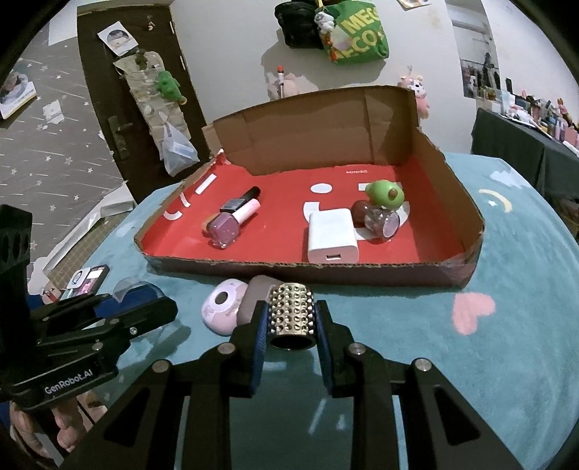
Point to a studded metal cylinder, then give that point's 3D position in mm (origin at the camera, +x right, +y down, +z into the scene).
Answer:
(290,311), at (0, 30, 106)

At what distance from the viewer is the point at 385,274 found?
0.497 ft

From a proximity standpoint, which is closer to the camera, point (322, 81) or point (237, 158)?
point (237, 158)

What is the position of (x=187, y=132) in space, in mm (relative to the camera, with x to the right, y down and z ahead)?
(-671, -777, 1197)

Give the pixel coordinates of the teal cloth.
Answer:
[507, 343]

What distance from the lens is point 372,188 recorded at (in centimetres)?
22.9

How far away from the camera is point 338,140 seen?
332 mm

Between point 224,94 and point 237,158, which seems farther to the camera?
point 224,94

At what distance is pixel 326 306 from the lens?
112 millimetres

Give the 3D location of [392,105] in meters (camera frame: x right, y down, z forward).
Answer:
(0.157, -0.223, 0.260)

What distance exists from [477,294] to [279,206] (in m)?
0.265

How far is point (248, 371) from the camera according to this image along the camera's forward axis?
0.230 ft

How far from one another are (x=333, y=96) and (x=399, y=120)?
4.34 inches

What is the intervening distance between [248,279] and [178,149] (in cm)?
118.2

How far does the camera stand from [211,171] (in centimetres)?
37.2

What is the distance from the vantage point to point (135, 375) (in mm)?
156

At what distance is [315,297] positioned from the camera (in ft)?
0.612

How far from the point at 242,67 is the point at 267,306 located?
1.532m

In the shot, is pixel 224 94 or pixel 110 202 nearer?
pixel 110 202
